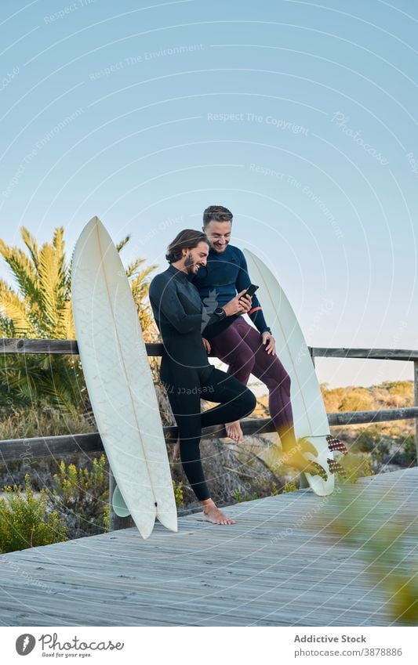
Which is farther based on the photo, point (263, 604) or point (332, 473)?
point (332, 473)

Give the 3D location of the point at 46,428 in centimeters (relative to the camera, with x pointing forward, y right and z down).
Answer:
(662, -159, 93)

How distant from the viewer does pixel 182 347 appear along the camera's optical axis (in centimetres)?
334

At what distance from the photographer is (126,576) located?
2.47 m

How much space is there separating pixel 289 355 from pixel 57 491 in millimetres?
2476

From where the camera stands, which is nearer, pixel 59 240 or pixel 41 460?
pixel 41 460

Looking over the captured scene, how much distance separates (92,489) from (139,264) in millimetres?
2365

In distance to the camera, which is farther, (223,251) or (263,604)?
(223,251)

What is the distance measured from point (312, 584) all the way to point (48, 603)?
0.88m

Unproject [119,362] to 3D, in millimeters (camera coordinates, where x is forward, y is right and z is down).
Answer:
(3404, -449, 150)

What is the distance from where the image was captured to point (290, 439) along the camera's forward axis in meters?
4.12

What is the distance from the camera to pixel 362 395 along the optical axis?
8086 millimetres

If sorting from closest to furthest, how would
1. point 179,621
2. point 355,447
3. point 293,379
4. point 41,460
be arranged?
1. point 355,447
2. point 179,621
3. point 293,379
4. point 41,460

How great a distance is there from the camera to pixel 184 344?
11.0 feet

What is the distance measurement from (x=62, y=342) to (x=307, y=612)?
1675 mm

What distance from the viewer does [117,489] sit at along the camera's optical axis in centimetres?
325

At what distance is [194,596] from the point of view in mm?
2189

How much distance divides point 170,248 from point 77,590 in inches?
66.8

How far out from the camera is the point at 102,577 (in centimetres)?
245

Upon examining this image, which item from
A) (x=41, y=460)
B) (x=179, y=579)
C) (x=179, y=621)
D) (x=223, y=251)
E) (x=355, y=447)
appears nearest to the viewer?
(x=355, y=447)

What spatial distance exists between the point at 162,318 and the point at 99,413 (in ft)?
1.80

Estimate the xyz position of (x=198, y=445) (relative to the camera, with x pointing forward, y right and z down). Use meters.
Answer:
(3.39, -0.05, 0.56)

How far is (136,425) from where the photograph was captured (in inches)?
132
